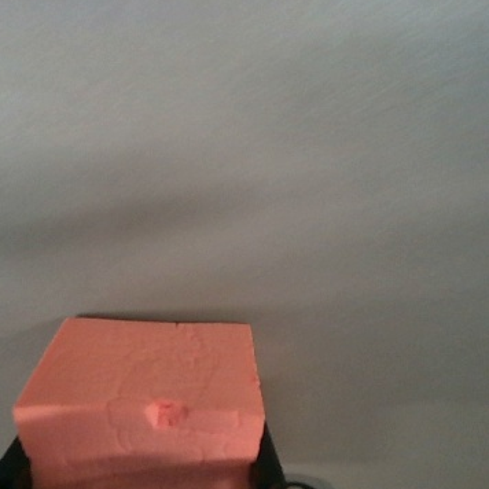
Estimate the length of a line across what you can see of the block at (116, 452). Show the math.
Actual span ≈ 5.8 cm
Edges: (26, 452), (257, 452)
Span in the image = 257 - 26 = 231 px
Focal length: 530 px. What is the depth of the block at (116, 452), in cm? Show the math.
Depth = focal length * actual span / span in the image = 530 * 5.8 / 231 = 13.3 cm
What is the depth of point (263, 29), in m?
0.150
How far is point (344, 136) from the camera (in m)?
0.158
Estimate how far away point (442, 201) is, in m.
0.162
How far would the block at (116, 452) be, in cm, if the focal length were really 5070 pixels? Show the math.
Depth = focal length * actual span / span in the image = 5070 * 5.8 / 231 = 127.3 cm
